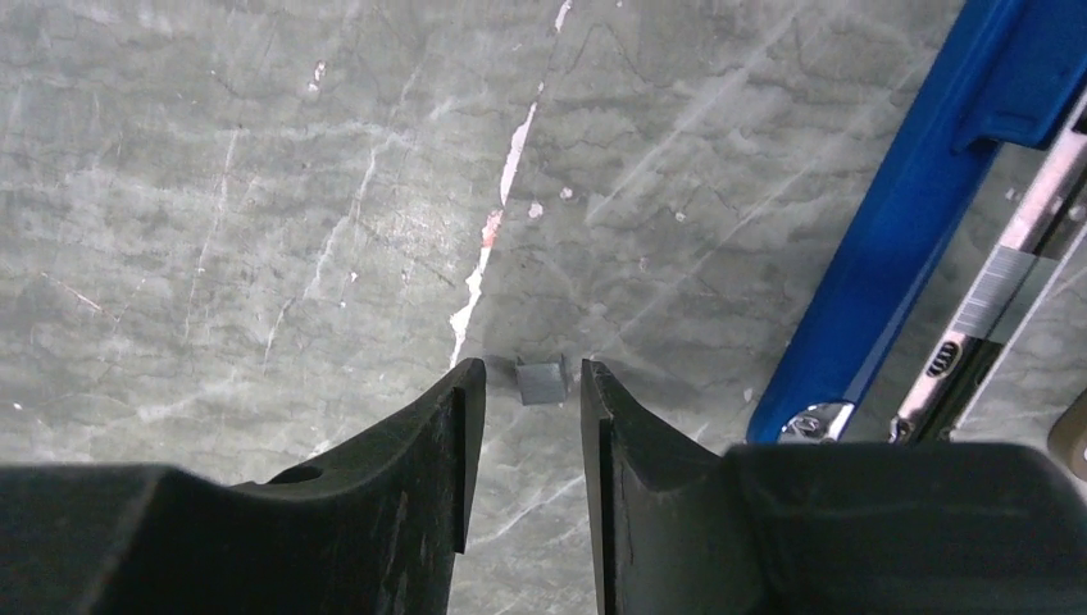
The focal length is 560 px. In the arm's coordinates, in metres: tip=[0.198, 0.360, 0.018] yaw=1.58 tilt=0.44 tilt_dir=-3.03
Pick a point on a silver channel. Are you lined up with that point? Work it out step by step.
Silver channel: pixel (1014, 263)
Spot straight below the gripper: (535, 356)
Offset right in the image ≈ 0.099 m
Offset up in the image ≈ 0.040 m
Image right, in the arm's axes = (cos(yaw), sin(yaw)) = (cos(1.58), sin(1.58)) = (-0.009, 1.000)
Image up, in the arm's axes = (-sin(yaw), cos(yaw)) = (-1.000, -0.009)
Move = offset right · image right + offset up · image up = 0.099 · (-0.009, 1.000) + 0.040 · (-1.000, -0.009) = (-0.041, 0.099) m
New position = tip + move = (0.198, 0.360) + (-0.041, 0.099) = (0.157, 0.459) m
Length of the move = √((-0.041)² + 0.099²) = 0.107 m
Lined up (within 0.02 m)? 0.107 ≥ 0.02, so no
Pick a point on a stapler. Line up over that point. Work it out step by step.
Stapler: pixel (897, 244)
Spot straight below the gripper: (535, 356)
Offset right in the image ≈ 0.087 m
Offset up in the image ≈ 0.037 m
Image right, in the arm's axes = (cos(yaw), sin(yaw)) = (cos(1.58), sin(1.58)) = (-0.009, 1.000)
Image up, in the arm's axes = (-sin(yaw), cos(yaw)) = (-1.000, -0.009)
Move = offset right · image right + offset up · image up = 0.087 · (-0.009, 1.000) + 0.037 · (-1.000, -0.009) = (-0.038, 0.087) m
New position = tip + move = (0.198, 0.360) + (-0.038, 0.087) = (0.160, 0.447) m
Length of the move = √((-0.038)² + 0.087²) = 0.095 m
Lined up already (within 0.02 m)? 0.095 ≥ 0.02, so no
